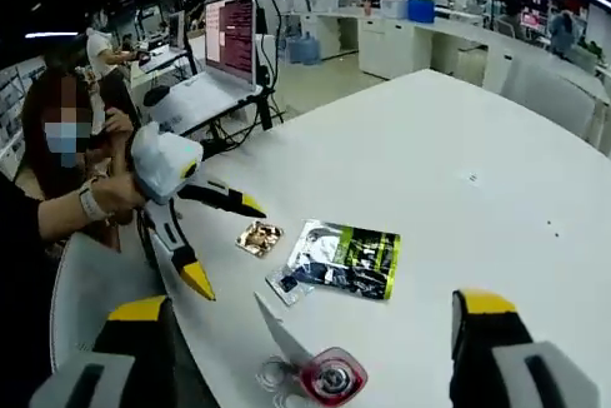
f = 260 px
Does the gold foil packet near (258, 239) measure less than 1in from side to side?
no
Find which of the laptop near (226, 44) and the red-topped cap near (334, 378) lies farther from the camera. Tell me briefly.
The laptop is further.
Looking at this photo, what's the depth of the gold foil packet near (258, 239)? Tell me briefly.
It's 16.8in away.
